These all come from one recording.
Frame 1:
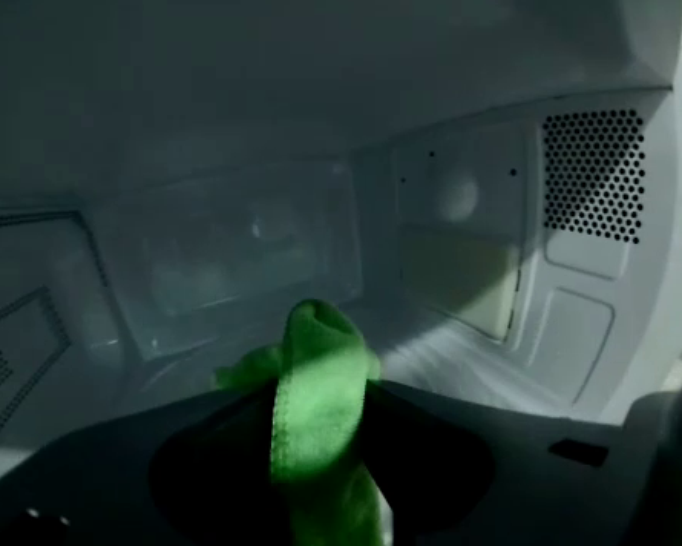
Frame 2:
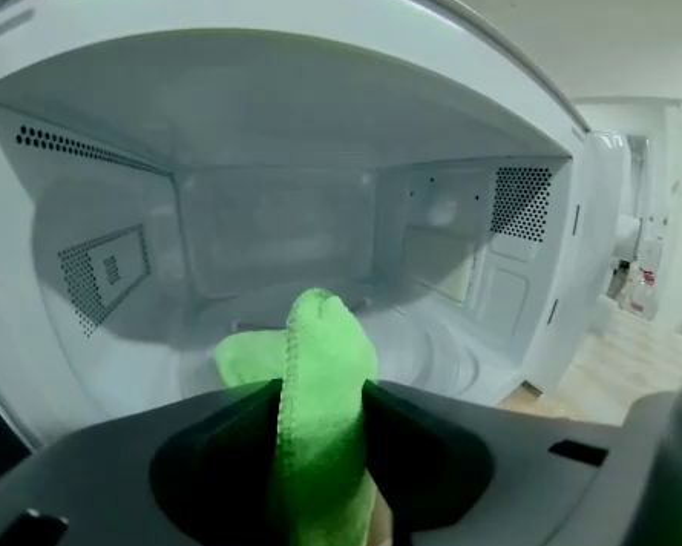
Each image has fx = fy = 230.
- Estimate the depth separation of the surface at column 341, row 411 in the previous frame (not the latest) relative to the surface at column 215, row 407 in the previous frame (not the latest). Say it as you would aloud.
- twenty millimetres
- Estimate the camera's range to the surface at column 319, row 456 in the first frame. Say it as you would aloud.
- seventy-six millimetres
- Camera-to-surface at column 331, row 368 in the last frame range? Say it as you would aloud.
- ninety-one millimetres
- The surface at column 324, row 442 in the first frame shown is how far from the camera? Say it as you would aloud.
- seventy-nine millimetres
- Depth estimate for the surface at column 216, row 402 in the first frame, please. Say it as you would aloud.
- sixty-seven millimetres
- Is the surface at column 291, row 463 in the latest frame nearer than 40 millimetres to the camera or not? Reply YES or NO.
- NO
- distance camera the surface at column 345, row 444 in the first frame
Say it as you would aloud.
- eighty-one millimetres
